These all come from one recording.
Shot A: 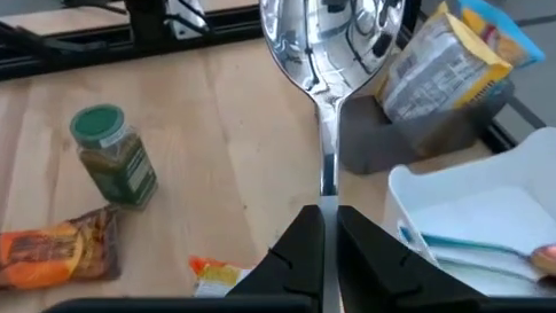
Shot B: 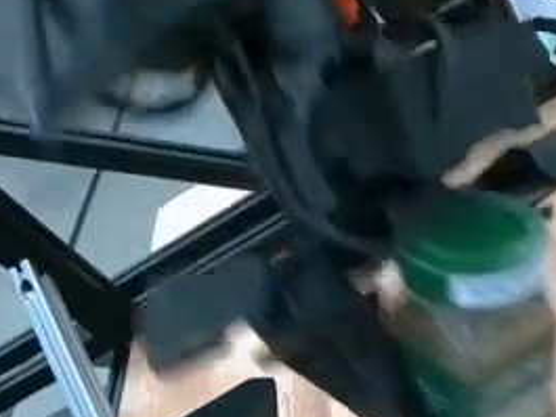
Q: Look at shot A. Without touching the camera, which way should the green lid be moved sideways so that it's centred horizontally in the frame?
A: right
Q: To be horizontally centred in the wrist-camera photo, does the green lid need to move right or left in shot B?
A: left
